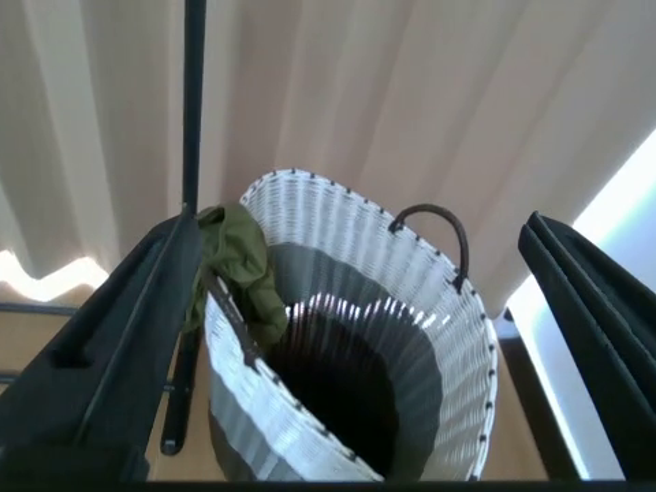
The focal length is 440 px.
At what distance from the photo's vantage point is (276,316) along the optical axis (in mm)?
620

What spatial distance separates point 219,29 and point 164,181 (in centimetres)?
31.2

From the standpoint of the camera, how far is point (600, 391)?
129mm

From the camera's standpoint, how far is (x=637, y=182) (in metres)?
0.817

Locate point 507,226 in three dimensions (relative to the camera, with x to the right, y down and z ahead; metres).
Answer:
(0.387, -0.042, 0.948)

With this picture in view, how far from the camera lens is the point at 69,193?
0.816 m

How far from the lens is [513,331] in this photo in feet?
3.714

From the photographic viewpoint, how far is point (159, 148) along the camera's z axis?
786 mm

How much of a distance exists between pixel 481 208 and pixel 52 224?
0.866m

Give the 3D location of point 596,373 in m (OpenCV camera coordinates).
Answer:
(0.081, 0.038, 0.131)

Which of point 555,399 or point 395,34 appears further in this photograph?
point 555,399

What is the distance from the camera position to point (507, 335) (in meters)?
1.151

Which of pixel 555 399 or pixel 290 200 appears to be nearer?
pixel 290 200

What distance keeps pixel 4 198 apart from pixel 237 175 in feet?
1.419

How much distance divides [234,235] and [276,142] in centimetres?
31.8

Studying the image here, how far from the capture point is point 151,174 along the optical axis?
2.711 ft

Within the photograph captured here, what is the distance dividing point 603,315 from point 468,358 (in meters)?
0.475

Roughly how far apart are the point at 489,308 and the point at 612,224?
379mm

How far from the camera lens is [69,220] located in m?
0.861

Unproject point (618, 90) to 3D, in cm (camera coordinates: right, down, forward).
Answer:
(48.6, -26.0, 73.1)
